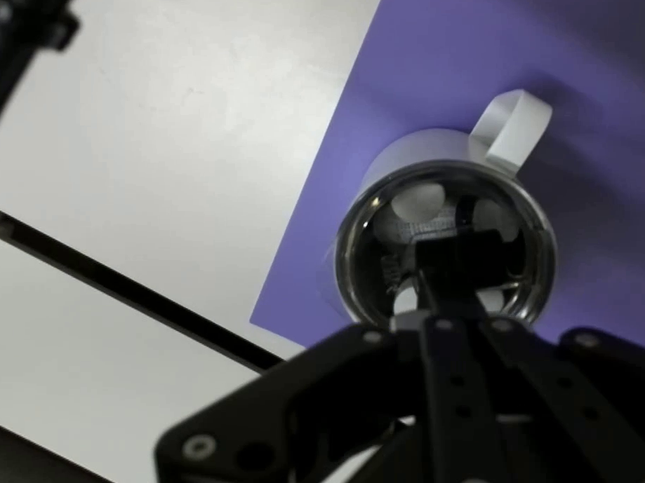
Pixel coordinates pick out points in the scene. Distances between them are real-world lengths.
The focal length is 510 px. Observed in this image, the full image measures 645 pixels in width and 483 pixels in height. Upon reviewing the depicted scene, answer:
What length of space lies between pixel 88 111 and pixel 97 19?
5.1 cm

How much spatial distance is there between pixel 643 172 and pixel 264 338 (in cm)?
24.3

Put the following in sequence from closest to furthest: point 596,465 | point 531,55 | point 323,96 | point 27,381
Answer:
point 596,465, point 531,55, point 323,96, point 27,381

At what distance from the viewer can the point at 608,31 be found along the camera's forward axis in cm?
24.6

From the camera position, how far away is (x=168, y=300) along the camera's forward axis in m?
0.354

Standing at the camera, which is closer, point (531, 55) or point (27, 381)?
point (531, 55)

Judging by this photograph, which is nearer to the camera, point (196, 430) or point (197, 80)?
point (196, 430)

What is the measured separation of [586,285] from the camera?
0.288m

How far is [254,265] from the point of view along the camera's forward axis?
32.5 cm

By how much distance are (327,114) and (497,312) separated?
14.5 centimetres

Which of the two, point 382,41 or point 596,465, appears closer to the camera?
point 596,465

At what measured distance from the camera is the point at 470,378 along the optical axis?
97 millimetres

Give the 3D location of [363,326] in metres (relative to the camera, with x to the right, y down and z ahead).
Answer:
(0.010, 0.020, 0.122)

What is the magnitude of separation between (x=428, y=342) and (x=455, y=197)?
0.312ft

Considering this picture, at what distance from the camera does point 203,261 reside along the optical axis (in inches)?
13.00

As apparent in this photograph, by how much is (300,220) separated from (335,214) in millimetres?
21

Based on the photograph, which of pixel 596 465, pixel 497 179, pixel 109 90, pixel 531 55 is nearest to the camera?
pixel 596 465

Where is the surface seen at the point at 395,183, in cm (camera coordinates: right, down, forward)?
(2.7, -2.2, 19.1)

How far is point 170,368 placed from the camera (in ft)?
1.196

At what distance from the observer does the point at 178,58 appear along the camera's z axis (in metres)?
0.291

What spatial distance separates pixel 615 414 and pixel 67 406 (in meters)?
0.400

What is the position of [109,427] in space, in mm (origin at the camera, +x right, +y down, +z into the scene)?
(-158, 139, 392)

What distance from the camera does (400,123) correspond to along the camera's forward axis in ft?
0.911
